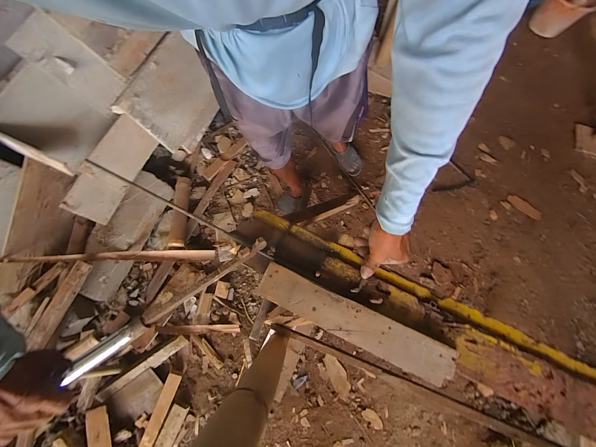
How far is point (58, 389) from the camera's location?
35.0cm

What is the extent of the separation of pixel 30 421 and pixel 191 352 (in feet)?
2.861

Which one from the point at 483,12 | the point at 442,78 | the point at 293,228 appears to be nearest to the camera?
the point at 483,12

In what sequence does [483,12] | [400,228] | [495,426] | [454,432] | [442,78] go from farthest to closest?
[454,432] > [495,426] > [400,228] > [442,78] > [483,12]

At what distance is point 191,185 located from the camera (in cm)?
131.2

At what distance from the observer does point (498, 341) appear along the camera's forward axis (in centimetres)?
42.3

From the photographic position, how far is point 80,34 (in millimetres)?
943

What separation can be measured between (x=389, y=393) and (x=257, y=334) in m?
0.668

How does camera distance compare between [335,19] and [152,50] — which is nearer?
[335,19]

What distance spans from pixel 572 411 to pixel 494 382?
0.115 meters

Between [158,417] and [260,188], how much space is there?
1079mm

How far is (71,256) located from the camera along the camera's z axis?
105.7 cm

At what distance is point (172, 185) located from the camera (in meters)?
1.283

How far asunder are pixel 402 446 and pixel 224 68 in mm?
1445

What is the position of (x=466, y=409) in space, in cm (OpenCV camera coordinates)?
(36.8, 40.5, 55.8)

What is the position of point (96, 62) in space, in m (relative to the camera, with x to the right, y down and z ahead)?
(-0.842, -0.675, 1.072)

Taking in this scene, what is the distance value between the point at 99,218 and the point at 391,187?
4.024 feet

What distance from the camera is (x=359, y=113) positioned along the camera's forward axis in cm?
82.2

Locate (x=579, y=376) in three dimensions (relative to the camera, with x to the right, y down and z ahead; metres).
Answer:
(0.453, 0.246, 0.412)

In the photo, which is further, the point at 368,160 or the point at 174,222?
the point at 368,160

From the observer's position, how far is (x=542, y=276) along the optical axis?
119.1cm

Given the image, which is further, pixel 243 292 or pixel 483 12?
pixel 243 292

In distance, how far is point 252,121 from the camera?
0.644 m
